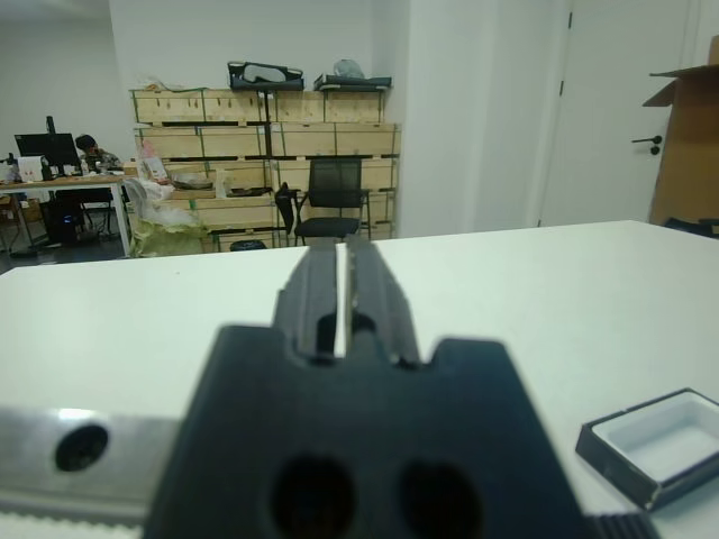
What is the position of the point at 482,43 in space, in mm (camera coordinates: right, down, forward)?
(1124, -1795, 2599)

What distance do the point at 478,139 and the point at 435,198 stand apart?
589 mm

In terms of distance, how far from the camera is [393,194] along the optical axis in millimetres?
2985

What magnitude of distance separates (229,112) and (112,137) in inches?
61.50

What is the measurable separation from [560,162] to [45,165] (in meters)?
4.530

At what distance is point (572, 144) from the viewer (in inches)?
106.31

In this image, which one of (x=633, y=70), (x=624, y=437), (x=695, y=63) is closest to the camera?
(x=624, y=437)

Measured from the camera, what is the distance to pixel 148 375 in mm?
288

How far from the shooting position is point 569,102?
8.867 ft

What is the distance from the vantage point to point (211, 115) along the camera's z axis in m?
2.834

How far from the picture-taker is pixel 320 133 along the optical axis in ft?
9.149

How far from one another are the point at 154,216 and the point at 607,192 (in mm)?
3312

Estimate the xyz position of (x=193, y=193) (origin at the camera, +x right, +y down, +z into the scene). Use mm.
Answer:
(-1180, -622, 2679)

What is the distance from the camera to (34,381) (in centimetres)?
28.0

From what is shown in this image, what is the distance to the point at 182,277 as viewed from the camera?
0.517 meters

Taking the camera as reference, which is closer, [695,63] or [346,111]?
[695,63]

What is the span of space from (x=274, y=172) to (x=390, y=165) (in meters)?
1.001

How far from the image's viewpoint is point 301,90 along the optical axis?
292.6cm

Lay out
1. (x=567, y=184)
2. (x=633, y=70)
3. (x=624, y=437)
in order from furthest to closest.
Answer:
(x=567, y=184)
(x=633, y=70)
(x=624, y=437)

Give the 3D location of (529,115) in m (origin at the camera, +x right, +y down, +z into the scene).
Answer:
(1.616, -1.326, 2.814)

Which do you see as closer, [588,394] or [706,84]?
[588,394]

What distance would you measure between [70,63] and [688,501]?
473.4cm
